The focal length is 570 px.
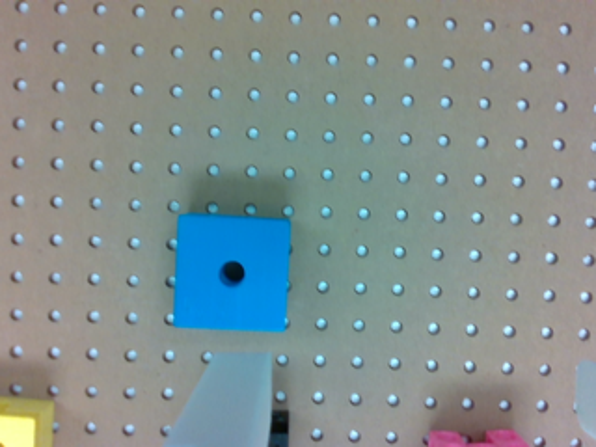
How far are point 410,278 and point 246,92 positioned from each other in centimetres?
16.5

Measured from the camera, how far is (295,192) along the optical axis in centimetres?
38.0

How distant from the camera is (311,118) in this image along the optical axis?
0.378 meters

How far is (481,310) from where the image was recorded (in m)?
0.386

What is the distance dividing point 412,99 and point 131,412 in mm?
281

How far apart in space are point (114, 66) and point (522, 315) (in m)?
0.317

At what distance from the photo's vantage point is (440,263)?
0.384m

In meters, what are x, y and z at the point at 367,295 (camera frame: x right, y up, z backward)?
(0.046, -0.049, -0.384)

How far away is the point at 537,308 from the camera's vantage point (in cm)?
38.6

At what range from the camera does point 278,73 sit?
1.236ft

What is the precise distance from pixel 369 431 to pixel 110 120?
10.63 inches

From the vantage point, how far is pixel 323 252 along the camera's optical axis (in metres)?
0.383

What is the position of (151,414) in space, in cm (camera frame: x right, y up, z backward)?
(-9.9, -12.9, -38.7)

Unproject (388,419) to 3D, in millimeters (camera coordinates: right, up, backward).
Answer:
(60, -134, -389)

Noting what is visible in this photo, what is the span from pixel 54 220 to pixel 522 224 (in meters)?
0.310

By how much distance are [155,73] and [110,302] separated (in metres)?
0.154

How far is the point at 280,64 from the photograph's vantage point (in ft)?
1.235

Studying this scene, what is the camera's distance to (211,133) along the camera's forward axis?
38.0 cm
